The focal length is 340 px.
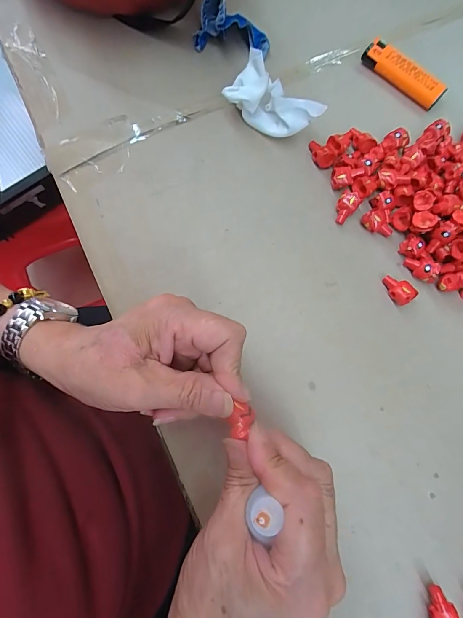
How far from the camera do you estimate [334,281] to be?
0.271 m

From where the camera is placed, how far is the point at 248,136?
0.298m

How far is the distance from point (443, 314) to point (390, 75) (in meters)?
0.224

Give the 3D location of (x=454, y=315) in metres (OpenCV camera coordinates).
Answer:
(0.177, 0.006, 0.267)

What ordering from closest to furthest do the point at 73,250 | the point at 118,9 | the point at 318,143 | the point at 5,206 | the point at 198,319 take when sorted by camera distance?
1. the point at 198,319
2. the point at 318,143
3. the point at 118,9
4. the point at 5,206
5. the point at 73,250

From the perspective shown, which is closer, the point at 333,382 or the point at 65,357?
the point at 65,357

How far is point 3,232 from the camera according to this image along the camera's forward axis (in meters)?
0.529

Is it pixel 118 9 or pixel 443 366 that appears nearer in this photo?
pixel 443 366

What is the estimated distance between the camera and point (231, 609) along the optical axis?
0.156 meters

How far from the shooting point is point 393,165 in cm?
27.8

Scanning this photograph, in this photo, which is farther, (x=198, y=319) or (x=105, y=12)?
(x=105, y=12)

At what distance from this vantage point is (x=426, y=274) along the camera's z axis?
0.861ft

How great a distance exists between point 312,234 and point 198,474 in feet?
0.680

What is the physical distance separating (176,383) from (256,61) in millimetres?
253

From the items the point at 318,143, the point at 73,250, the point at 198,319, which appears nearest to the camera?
the point at 198,319

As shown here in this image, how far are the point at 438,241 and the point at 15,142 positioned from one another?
74.2cm

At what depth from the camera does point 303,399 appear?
247 millimetres

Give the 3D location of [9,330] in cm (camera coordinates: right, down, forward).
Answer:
(-13.8, 1.3, 20.9)

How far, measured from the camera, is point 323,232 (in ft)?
0.920

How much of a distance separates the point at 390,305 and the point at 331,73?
227 millimetres

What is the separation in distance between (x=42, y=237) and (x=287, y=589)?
0.633 m

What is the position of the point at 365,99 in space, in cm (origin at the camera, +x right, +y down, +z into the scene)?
(12.5, -19.6, 31.4)

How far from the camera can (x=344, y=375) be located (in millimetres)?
255
